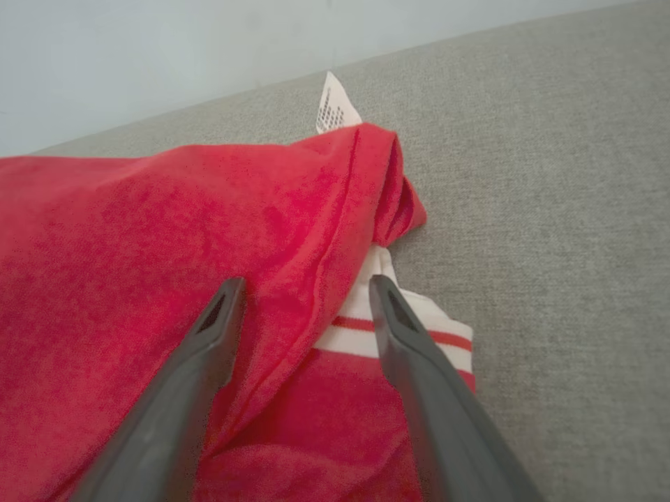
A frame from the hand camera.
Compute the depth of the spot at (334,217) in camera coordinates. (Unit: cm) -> about 11.5 cm
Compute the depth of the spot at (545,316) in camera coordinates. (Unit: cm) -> about 11.4 cm
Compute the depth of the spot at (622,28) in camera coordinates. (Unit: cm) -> about 19.3 cm
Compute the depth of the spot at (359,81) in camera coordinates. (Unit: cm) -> about 25.4 cm
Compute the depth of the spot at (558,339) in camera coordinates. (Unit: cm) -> about 10.9 cm
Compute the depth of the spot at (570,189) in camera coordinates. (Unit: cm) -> about 13.8 cm
